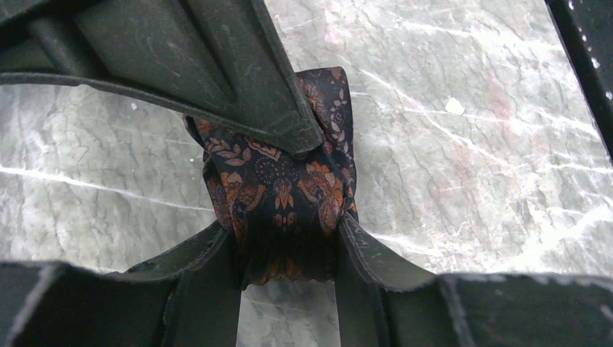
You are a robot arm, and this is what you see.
Prompt: Say whether the point at (x=274, y=68) is located less than 60 millimeters from the camera that shot this. Return a boolean.
Response: false

Prompt: distance camera the point at (x=267, y=213)
Response: 117 millimeters

Prompt: how far the point at (x=269, y=303) from the point at (x=562, y=46)
Response: 219 millimeters

Prompt: How much more distant from the viewpoint is the point at (x=508, y=102) than the point at (x=355, y=283)?
Response: 82 millimeters

Prompt: How far from the camera would you say the point at (x=453, y=56) is?
Response: 180 millimeters

Prompt: Find the depth of the point at (x=269, y=303).
Response: 156 millimeters

